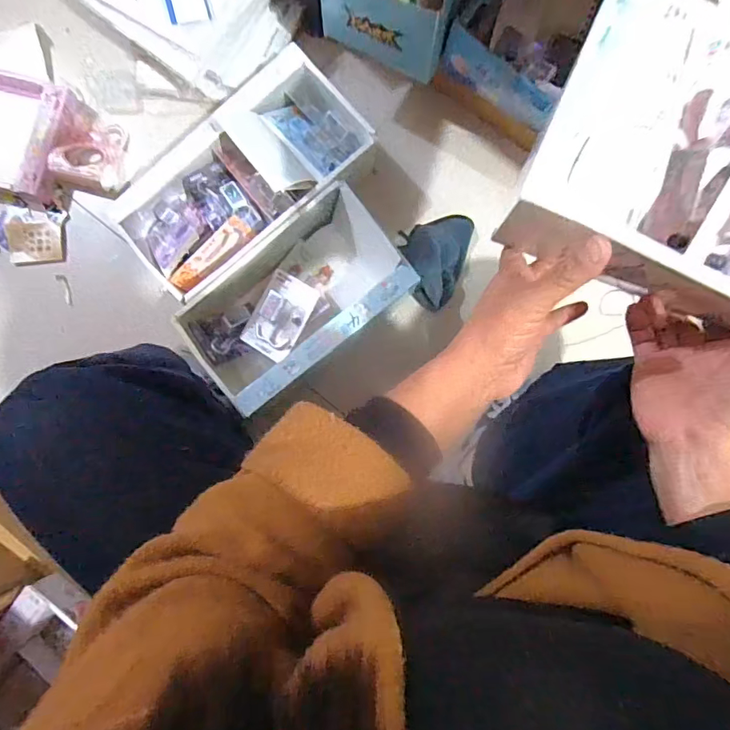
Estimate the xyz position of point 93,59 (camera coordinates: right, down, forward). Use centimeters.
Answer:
(-48.7, -54.2, 84.8)

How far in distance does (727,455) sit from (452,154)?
68.2cm

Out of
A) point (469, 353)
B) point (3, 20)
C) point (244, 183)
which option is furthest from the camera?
point (3, 20)

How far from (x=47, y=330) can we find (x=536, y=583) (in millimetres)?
850

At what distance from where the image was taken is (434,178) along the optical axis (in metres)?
0.842

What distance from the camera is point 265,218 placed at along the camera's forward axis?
77.2cm

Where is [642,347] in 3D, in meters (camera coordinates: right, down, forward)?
(0.207, -0.011, 0.385)

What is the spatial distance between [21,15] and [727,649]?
1268 mm

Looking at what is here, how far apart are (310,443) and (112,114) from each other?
2.703 ft

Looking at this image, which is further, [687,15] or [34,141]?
[34,141]

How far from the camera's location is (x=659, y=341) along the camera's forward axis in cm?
37.6

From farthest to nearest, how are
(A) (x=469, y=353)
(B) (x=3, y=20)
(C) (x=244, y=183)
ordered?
(B) (x=3, y=20), (C) (x=244, y=183), (A) (x=469, y=353)

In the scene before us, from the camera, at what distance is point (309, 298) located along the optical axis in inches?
29.05

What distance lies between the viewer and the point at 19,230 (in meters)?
0.807

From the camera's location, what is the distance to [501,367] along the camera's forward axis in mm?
331

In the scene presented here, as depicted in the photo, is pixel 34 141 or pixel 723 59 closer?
pixel 723 59

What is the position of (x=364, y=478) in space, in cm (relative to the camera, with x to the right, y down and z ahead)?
(-0.1, 7.4, 30.8)

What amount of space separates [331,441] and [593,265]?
0.610 feet

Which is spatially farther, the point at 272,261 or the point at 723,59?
the point at 272,261

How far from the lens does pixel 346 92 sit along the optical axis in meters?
0.811

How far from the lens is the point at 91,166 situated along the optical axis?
2.603 feet

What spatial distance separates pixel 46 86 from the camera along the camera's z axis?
0.795 m

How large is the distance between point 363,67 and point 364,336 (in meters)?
0.449
